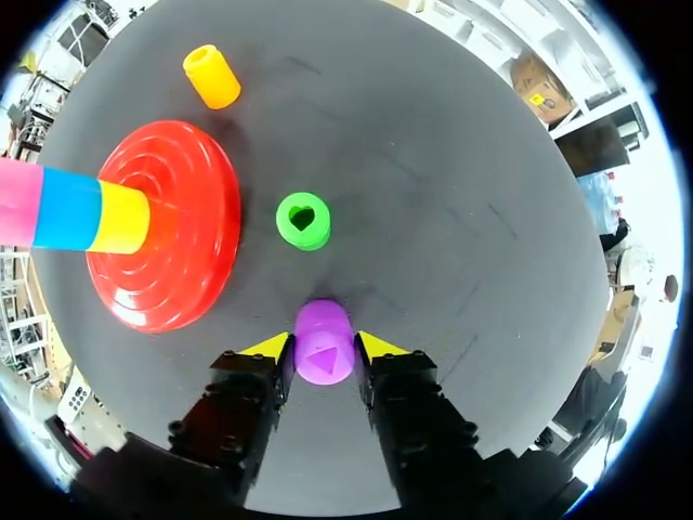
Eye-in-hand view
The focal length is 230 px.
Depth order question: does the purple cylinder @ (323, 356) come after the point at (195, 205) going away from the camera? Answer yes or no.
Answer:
no
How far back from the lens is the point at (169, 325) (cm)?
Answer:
12.4 centimeters
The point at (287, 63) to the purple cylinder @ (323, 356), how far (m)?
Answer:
0.219 meters
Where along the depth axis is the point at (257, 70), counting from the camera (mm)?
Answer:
144 millimeters
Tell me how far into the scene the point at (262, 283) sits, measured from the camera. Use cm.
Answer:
14.9 centimeters
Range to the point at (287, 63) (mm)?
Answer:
145 millimeters
